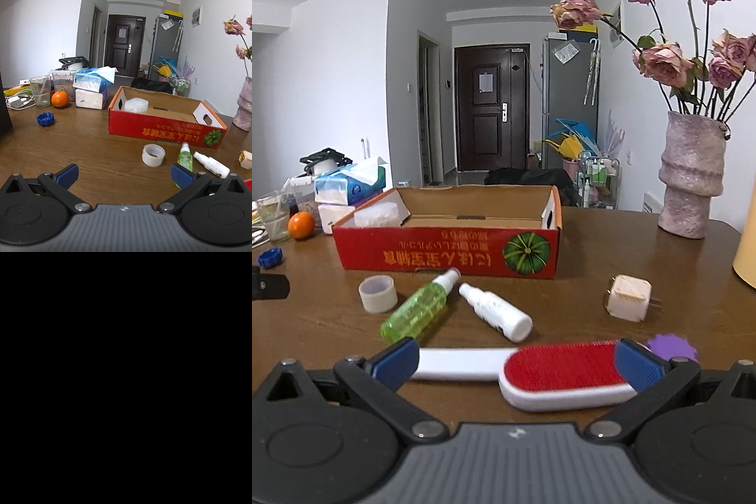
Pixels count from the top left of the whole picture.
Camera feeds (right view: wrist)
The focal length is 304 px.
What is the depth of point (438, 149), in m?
3.80
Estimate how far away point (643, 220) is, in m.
0.60
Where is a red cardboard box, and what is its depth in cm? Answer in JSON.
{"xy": [452, 252], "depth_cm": 38.5}
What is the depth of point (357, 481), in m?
0.04
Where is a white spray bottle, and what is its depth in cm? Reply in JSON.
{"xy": [497, 311], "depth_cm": 29.4}
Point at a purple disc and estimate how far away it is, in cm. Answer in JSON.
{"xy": [672, 346], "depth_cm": 25.5}
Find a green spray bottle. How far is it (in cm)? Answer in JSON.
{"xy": [418, 311], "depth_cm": 29.0}
